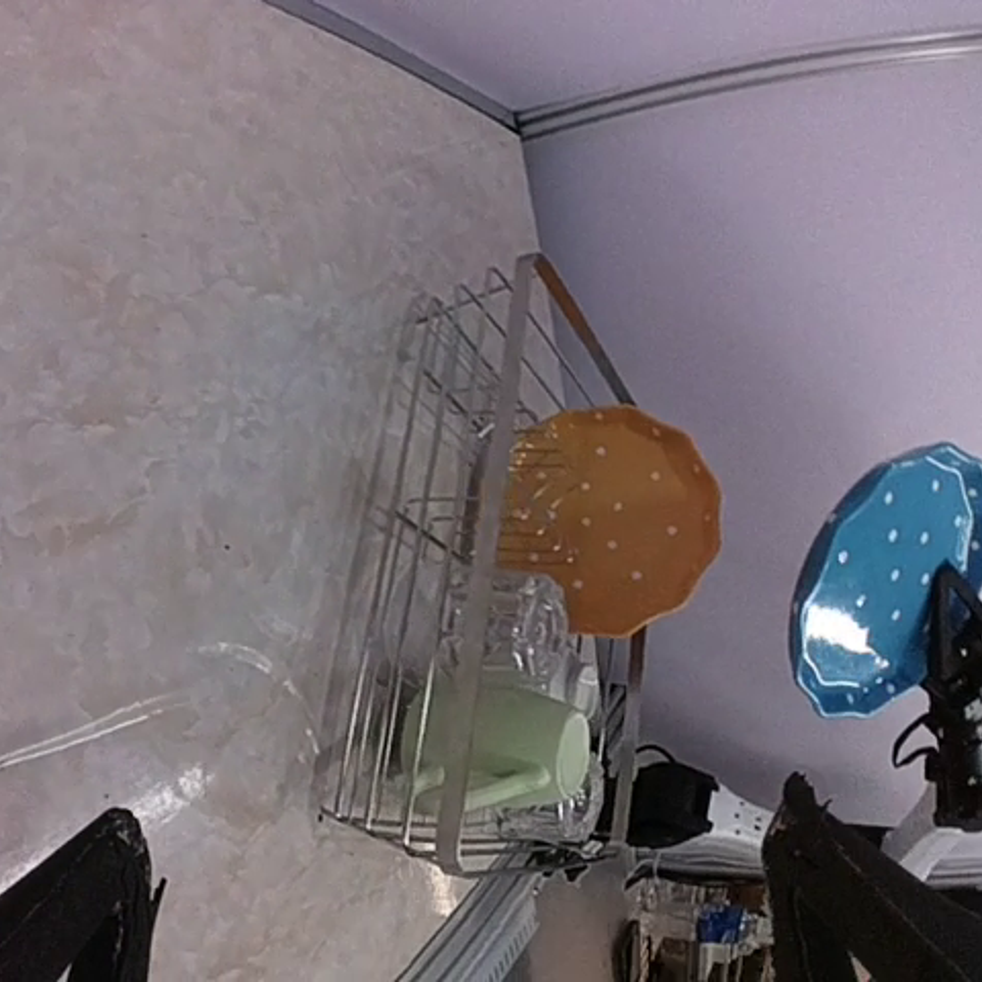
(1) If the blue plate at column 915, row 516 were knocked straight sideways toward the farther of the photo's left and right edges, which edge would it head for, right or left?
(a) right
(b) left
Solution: b
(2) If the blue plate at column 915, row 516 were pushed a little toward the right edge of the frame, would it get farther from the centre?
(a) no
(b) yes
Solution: b
